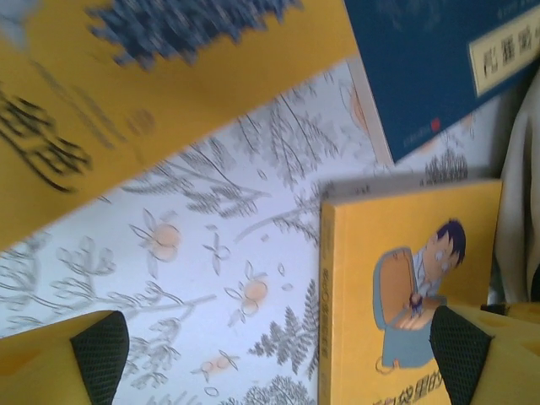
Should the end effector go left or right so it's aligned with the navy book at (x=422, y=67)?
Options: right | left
right
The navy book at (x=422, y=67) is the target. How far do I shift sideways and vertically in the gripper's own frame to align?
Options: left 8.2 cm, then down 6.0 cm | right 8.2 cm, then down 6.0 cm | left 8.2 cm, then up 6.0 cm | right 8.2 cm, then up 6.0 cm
right 8.2 cm, then up 6.0 cm
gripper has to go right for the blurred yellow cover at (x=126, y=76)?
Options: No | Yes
No
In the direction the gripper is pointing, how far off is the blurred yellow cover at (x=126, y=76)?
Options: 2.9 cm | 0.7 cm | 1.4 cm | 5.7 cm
5.7 cm
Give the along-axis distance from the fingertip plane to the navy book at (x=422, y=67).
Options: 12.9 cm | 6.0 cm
12.9 cm
